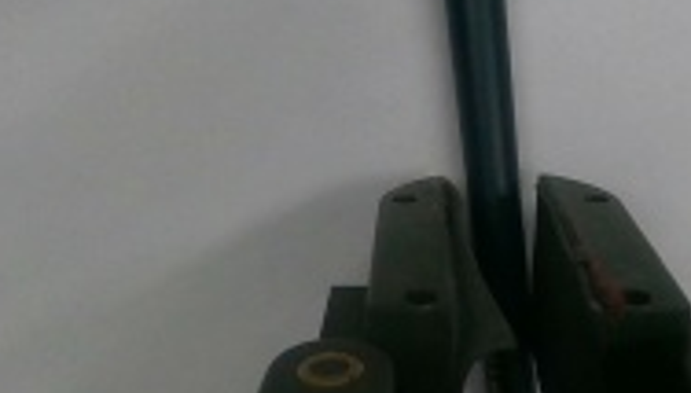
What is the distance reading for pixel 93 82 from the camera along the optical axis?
10.8cm

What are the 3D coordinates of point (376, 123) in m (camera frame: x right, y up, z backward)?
(0.004, 0.010, -0.106)

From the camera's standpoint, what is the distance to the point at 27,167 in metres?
0.109

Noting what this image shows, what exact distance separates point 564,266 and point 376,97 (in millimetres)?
38

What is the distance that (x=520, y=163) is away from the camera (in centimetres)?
9.8

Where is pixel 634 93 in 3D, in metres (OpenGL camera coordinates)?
(0.039, 0.014, -0.104)

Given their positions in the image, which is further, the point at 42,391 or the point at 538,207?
the point at 42,391

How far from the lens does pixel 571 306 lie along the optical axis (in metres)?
0.077

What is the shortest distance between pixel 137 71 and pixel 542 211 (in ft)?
0.184

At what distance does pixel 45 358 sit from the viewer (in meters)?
0.110

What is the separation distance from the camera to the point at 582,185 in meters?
0.099

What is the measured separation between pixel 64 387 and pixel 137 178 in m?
0.030

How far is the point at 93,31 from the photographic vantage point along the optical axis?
0.108m

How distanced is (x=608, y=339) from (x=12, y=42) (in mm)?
84

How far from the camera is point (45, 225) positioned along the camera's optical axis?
0.109 m

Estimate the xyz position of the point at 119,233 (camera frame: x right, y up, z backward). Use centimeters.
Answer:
(-3.0, -0.5, -10.9)

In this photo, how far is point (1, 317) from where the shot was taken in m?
0.110

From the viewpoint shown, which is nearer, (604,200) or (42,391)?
(604,200)

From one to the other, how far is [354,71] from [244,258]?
0.029m

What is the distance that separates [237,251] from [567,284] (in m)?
0.047
